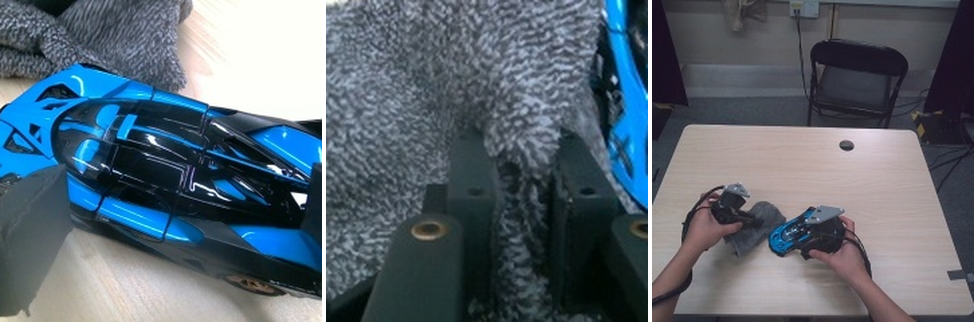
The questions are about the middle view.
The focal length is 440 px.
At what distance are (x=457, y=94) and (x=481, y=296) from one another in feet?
0.134

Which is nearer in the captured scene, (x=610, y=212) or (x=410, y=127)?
(x=610, y=212)

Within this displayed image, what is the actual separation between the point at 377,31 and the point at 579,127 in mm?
54

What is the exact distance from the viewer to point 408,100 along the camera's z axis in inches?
3.96

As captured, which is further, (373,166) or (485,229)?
(373,166)

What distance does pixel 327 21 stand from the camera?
105 mm

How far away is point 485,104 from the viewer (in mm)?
86

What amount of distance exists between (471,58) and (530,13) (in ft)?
0.049

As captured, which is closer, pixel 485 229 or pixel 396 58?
pixel 485 229

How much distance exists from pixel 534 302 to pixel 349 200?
0.155 feet

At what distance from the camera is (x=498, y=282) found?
8.1 cm

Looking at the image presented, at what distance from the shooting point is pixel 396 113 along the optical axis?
10.0cm

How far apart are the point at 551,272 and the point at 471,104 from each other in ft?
0.118

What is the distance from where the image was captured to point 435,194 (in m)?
0.081

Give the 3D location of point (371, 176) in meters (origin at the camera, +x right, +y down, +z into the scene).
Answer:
(-0.027, 0.004, 0.099)

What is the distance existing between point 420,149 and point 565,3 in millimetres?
45

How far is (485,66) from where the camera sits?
85mm

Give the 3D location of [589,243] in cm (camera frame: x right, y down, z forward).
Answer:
(1.7, 1.3, 7.3)

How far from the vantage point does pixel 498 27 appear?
0.277 ft

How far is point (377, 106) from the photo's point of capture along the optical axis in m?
0.100

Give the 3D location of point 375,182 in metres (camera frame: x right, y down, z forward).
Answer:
(-0.026, 0.005, 0.100)
